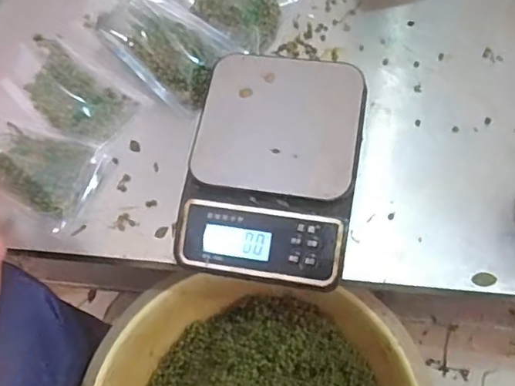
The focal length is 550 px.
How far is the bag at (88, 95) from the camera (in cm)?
56.6
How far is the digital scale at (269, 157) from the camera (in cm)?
49.8
